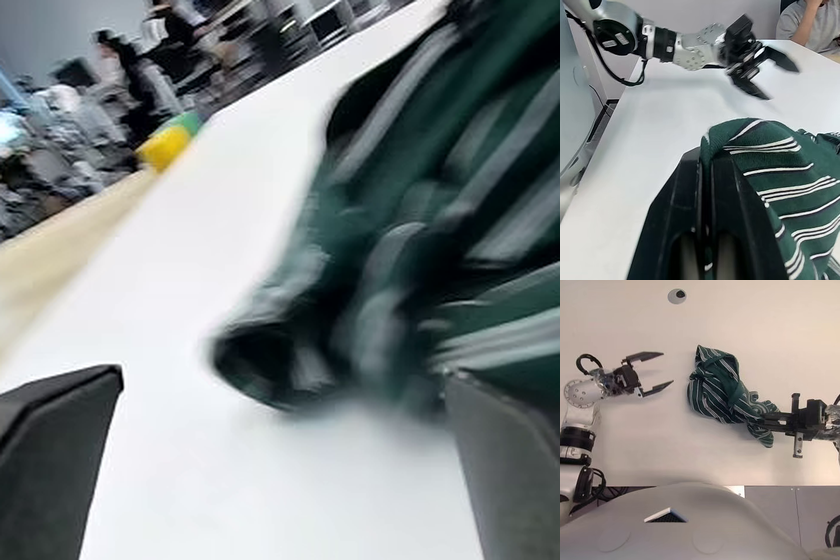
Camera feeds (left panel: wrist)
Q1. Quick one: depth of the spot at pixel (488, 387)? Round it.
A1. 8 cm

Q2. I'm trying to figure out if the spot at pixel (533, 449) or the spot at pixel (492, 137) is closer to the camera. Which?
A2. The spot at pixel (533, 449)

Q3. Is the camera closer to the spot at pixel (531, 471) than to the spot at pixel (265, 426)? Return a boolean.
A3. True

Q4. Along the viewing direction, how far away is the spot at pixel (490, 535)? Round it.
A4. 8 cm

